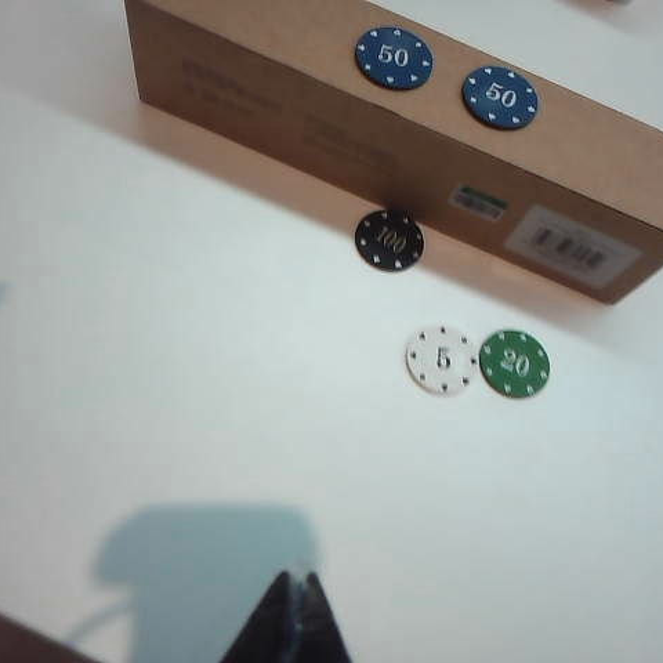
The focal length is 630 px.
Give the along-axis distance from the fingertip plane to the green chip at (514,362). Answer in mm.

approximately 213 mm

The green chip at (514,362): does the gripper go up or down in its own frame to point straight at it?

down

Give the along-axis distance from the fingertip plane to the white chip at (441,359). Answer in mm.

approximately 207 mm

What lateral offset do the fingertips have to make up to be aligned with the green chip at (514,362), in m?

right: 0.088 m

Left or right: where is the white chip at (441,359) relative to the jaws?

right

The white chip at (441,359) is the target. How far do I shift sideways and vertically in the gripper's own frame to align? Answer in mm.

right: 49 mm and down: 101 mm

